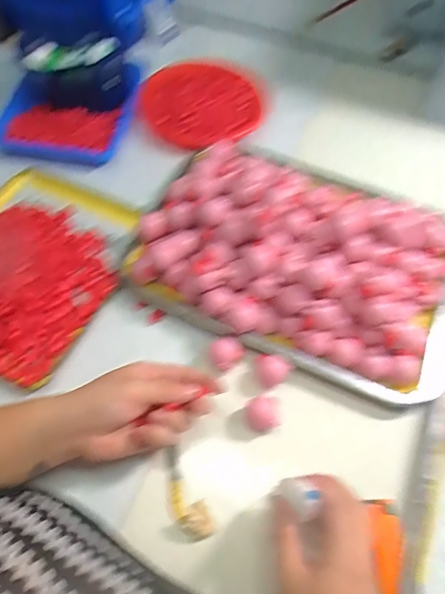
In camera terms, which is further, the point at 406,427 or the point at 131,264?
the point at 131,264

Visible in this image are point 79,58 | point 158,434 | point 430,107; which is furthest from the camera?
point 430,107

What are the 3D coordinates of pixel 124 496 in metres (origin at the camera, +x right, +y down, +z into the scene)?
(-0.086, 0.173, 0.370)

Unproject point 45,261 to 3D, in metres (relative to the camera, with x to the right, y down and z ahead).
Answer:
(-0.198, -0.039, 0.485)

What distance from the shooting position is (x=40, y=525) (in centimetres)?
28.0

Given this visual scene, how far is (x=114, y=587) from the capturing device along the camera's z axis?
26.2 cm

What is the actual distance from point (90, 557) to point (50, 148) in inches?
19.99

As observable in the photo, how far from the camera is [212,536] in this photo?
365mm

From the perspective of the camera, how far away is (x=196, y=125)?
2.048ft

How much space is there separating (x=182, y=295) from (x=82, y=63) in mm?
352

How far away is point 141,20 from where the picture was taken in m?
0.720

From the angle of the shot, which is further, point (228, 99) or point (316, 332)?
point (228, 99)

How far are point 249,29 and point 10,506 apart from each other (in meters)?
0.763

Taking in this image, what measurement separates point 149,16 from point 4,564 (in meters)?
0.774

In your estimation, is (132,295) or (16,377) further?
(132,295)

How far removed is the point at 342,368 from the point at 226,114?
1.306 feet

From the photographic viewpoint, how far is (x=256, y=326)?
0.445 m

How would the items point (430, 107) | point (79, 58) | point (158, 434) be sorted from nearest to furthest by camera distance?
point (158, 434) < point (79, 58) < point (430, 107)

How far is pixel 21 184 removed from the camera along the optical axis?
0.562m

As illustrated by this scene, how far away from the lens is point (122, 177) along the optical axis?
0.611 meters

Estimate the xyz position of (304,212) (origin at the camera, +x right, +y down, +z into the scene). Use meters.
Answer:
(0.085, -0.087, 0.463)

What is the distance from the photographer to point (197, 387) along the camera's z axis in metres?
0.379

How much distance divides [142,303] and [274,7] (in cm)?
79.2
